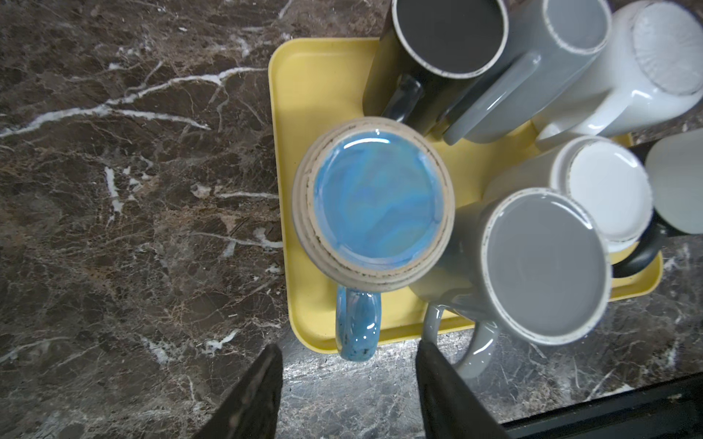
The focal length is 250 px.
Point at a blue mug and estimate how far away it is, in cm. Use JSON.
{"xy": [372, 183], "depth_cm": 12.1}
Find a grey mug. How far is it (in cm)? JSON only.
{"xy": [560, 31], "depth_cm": 16.0}
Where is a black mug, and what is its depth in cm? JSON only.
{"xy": [443, 38], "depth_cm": 15.6}
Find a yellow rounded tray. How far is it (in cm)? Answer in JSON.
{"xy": [318, 69], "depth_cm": 24.3}
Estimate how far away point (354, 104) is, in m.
0.245
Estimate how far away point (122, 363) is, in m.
0.197
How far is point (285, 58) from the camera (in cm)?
23.5
